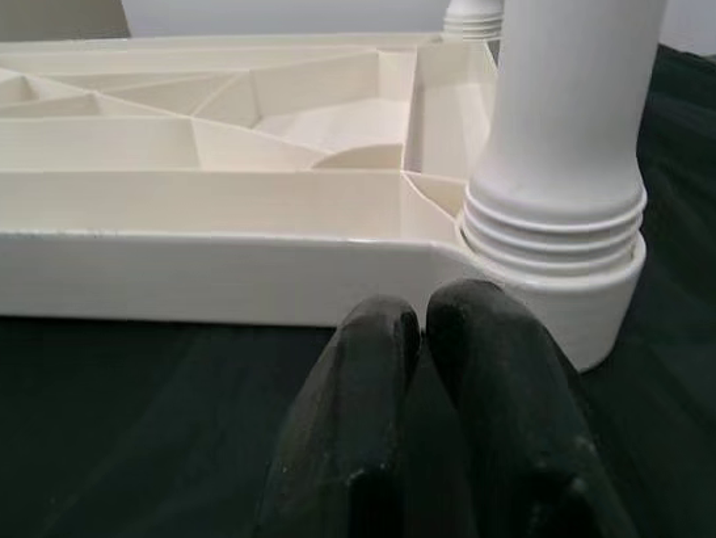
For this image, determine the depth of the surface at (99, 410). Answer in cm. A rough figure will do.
roughly 14cm
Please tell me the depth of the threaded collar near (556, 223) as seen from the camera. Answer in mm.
roughly 111mm
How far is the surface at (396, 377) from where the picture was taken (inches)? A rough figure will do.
roughly 3in
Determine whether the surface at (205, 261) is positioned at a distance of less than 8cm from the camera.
no
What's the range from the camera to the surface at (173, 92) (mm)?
roughly 282mm
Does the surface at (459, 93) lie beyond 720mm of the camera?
no
